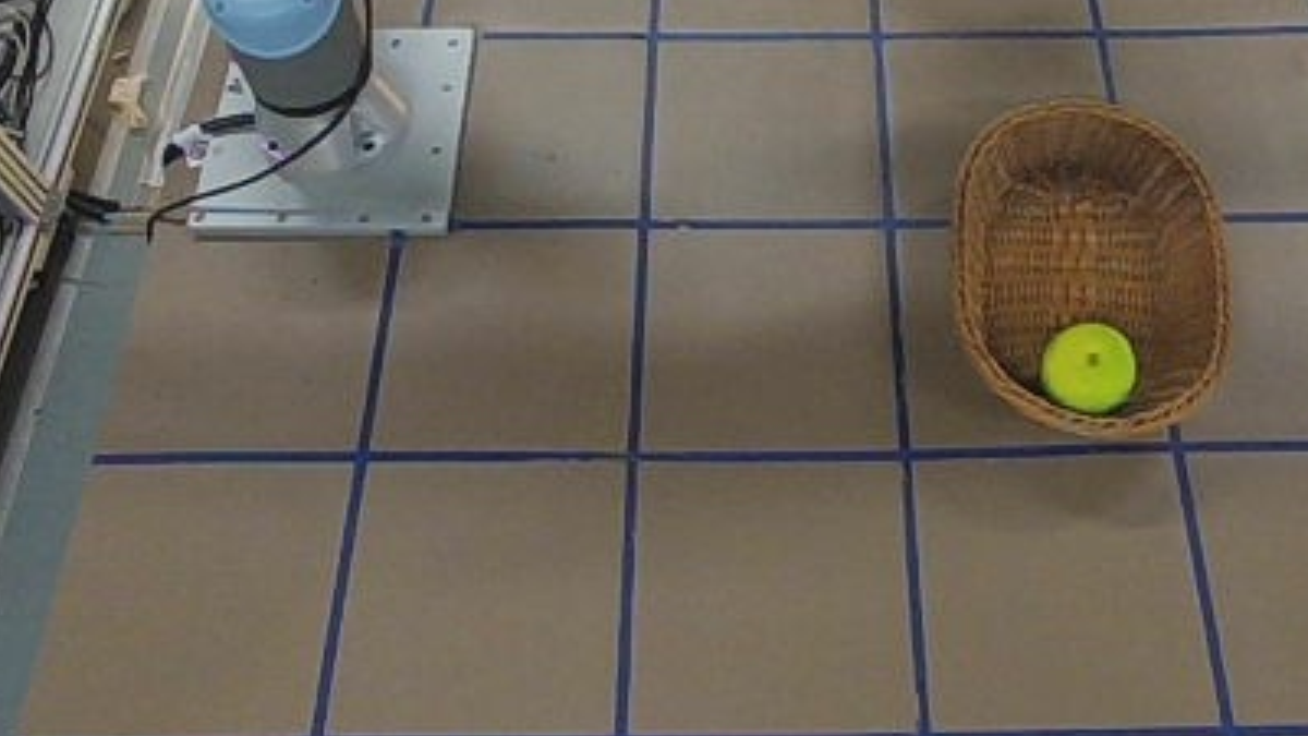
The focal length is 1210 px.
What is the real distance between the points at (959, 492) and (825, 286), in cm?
23.4
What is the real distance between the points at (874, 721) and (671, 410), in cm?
31.6
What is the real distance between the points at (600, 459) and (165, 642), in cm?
38.0
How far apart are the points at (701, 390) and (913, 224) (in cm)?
27.0
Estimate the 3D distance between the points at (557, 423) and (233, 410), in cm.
29.3
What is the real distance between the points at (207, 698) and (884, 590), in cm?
55.1
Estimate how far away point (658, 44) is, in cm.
130.0
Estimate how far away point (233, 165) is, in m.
1.202
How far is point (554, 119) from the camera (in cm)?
125.2
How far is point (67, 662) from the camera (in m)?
0.979
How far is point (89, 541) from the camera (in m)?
1.028
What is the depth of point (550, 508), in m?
1.044
